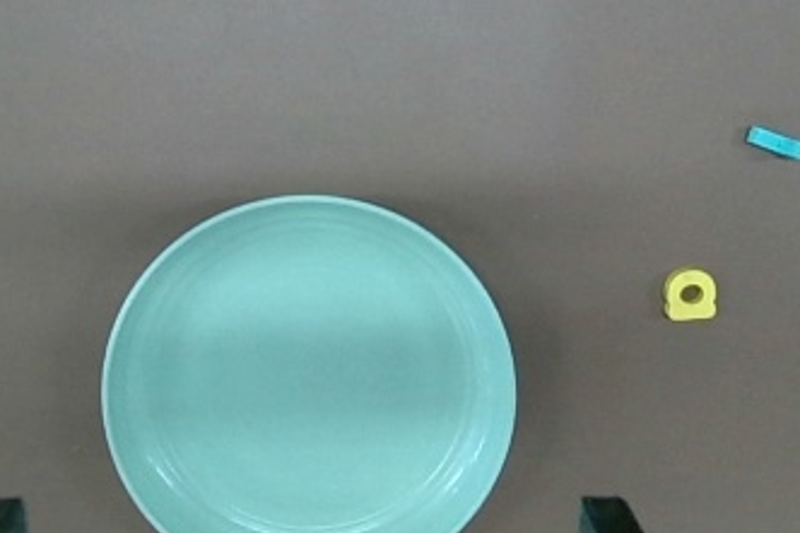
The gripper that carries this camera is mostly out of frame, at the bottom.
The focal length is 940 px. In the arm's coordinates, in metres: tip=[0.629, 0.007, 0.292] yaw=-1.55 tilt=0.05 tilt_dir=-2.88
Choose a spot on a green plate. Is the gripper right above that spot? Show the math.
Green plate: pixel (309, 391)
Where the gripper would land: (335, 214)
Gap right in the picture ~ -0.015 m
Gap up in the picture ~ -0.092 m
Picture right, in the arm's axes = (cos(yaw), sin(yaw)) = (cos(-1.55), sin(-1.55)) = (0.021, -1.000)
Picture up, in the arm's axes = (-sin(yaw), cos(yaw)) = (1.000, 0.021)
Move = gap right * picture right + gap up * picture up = -0.015 * (0.021, -1.000) + (-0.092) * (1.000, 0.021) = (-0.092, 0.013) m
Target = tip + move = (0.629, 0.007) + (-0.092, 0.013) = (0.537, 0.020) m
Length of the move = sqrt((-0.092)**2 + 0.013**2) = 0.093 m
Lined up (within 0.02 m)? 0.093 >= 0.02, so no
